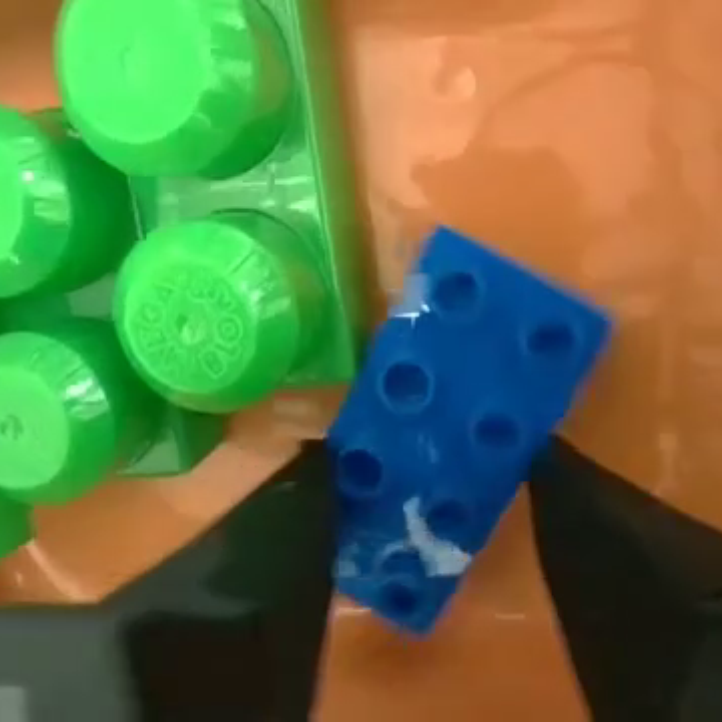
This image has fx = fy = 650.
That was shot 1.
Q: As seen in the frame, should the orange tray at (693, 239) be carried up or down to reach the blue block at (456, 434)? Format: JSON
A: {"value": "down"}
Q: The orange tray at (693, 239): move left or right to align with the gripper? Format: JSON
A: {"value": "left"}
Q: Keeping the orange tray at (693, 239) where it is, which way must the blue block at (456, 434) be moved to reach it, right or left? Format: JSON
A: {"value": "right"}
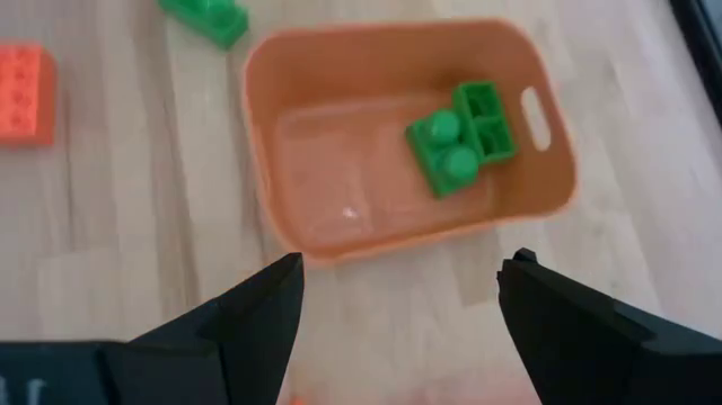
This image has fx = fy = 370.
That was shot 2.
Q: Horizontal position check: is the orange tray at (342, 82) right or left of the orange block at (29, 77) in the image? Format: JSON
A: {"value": "right"}
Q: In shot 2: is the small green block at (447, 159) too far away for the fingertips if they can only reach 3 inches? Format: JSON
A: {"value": true}
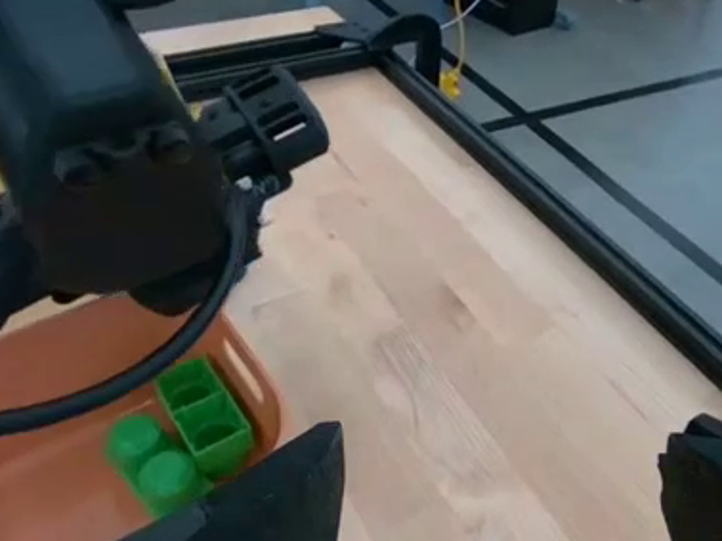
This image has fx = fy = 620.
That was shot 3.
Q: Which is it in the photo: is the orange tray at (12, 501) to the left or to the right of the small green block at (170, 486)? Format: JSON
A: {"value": "left"}
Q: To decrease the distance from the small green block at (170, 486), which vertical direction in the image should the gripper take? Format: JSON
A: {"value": "down"}
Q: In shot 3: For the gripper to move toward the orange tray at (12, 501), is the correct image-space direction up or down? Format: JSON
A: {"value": "down"}
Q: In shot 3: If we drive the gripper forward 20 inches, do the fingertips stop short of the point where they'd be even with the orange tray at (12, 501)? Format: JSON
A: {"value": false}
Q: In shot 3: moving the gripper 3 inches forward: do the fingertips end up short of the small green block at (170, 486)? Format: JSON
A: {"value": true}
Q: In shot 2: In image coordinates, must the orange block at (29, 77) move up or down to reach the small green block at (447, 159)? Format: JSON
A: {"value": "down"}
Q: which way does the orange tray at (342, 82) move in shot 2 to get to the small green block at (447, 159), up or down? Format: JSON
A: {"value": "down"}
